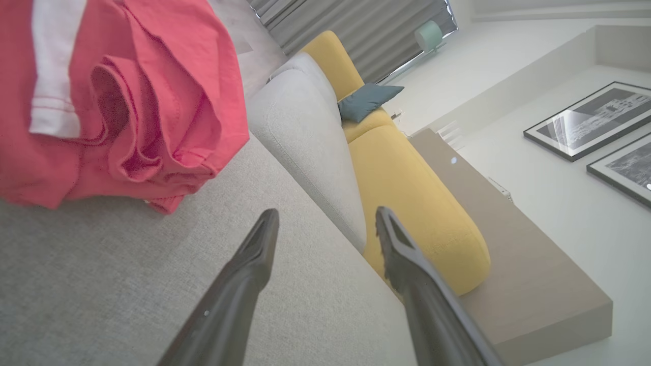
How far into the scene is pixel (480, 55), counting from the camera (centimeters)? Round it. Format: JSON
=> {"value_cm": 230}
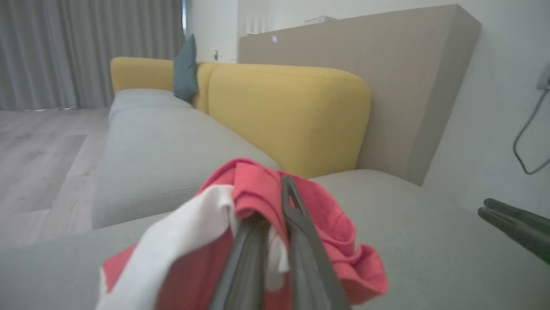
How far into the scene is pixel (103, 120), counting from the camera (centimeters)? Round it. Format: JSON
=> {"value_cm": 230}
